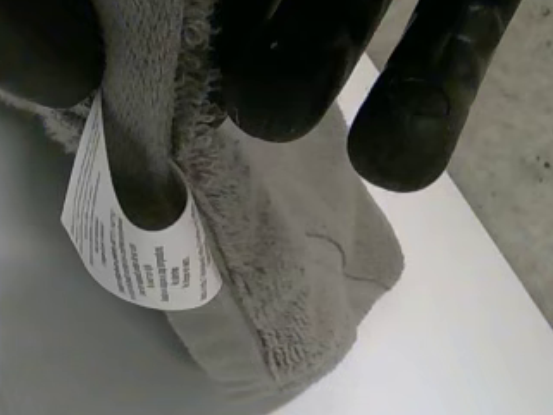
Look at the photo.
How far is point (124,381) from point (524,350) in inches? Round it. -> 16 inches.
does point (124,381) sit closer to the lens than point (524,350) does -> Yes.
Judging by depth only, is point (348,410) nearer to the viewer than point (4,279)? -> No.
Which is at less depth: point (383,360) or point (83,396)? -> Point (83,396).
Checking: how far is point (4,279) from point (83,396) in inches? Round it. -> 2 inches.
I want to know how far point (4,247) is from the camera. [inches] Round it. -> 10 inches.
